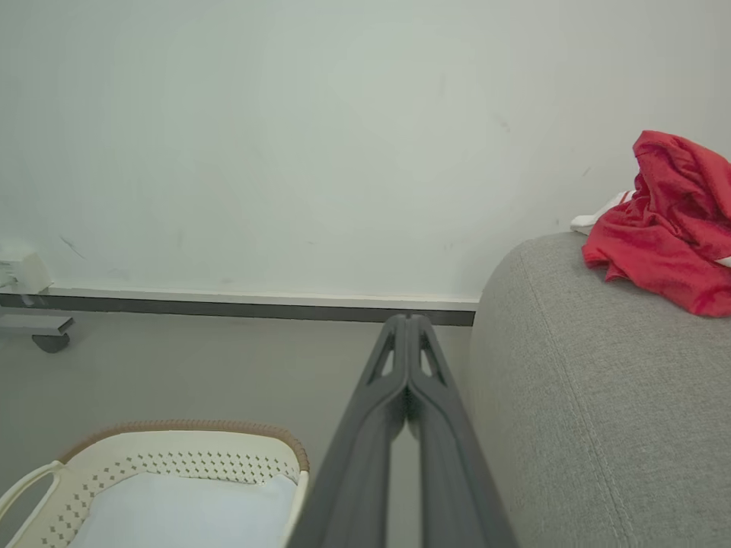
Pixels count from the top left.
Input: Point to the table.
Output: not in this picture
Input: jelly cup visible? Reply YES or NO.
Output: NO
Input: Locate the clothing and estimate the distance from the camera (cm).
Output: 694,221, 27cm
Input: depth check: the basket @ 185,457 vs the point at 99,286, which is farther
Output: the point at 99,286
